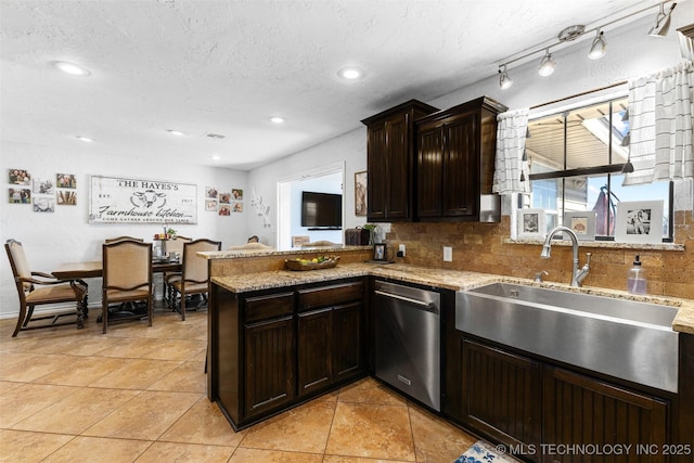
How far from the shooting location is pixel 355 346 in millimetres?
2434

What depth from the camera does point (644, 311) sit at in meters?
1.61

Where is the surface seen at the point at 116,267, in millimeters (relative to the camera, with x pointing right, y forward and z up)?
(-2723, 3658, -423)

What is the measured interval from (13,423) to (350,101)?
334cm

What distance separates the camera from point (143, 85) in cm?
252

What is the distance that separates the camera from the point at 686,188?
1.63 metres

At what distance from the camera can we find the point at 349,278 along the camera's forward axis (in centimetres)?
239

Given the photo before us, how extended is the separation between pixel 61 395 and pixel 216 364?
1223 millimetres

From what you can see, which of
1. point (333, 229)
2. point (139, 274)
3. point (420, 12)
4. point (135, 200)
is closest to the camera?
point (420, 12)

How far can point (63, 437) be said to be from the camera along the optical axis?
1.82m

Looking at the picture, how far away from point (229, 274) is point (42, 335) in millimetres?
2974

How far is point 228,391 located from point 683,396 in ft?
7.33

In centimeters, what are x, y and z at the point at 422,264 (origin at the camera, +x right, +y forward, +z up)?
(71, 291, -31)

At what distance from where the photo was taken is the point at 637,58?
179 centimetres

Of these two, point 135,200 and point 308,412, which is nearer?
point 308,412

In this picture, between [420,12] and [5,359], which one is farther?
[5,359]

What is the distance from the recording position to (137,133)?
3771 mm

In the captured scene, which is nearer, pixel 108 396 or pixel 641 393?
pixel 641 393

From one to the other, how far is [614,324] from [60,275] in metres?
4.97

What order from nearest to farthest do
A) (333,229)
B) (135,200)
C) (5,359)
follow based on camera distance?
(5,359)
(135,200)
(333,229)

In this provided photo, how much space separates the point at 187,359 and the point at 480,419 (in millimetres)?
2537

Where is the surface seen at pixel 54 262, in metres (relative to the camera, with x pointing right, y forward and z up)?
(-4.20, 4.45, -0.45)

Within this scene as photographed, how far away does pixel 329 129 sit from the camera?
3680 millimetres
